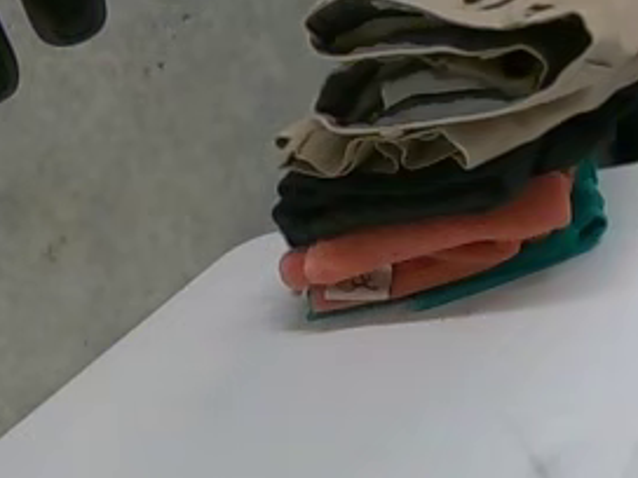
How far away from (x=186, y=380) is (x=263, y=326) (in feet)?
0.268

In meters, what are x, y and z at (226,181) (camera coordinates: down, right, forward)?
(-0.063, -0.103, 1.040)

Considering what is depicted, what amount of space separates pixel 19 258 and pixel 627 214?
0.511 metres

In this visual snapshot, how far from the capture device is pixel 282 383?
64.2 cm

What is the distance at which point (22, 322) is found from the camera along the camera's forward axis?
0.807 meters

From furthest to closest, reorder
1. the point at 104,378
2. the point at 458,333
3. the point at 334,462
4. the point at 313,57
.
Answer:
the point at 313,57 > the point at 104,378 > the point at 458,333 > the point at 334,462

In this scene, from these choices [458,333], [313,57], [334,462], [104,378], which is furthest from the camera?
[313,57]

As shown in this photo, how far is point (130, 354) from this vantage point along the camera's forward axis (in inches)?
32.79

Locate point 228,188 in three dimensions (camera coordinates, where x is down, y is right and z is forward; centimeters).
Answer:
(-5.5, -10.1, 104.2)

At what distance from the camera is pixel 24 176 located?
32.72 inches

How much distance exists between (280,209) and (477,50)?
0.188 meters

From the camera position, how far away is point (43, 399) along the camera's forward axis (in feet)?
2.666

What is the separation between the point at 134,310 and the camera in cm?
91.1

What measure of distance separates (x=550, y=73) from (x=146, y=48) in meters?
0.534

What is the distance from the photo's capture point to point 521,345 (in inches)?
22.06

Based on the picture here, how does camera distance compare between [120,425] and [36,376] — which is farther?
[36,376]

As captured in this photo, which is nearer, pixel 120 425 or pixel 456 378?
pixel 456 378

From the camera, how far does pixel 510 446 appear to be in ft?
1.533

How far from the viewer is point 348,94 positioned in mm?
614

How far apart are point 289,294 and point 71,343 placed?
0.687ft

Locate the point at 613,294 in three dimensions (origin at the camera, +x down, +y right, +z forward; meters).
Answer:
(0.035, 0.186, 0.576)

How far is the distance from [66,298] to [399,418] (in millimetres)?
423

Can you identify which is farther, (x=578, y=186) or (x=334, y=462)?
(x=578, y=186)
